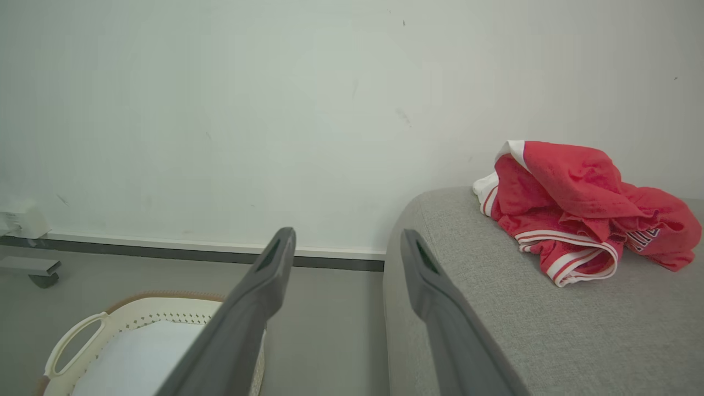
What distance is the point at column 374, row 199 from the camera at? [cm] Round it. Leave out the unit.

66

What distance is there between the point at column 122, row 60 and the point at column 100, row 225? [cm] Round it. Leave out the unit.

48

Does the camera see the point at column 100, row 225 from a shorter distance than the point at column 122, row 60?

no

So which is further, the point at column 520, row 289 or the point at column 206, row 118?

point at column 206, row 118

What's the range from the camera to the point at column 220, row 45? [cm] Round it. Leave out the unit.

50

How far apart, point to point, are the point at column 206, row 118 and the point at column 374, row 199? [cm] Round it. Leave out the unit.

42

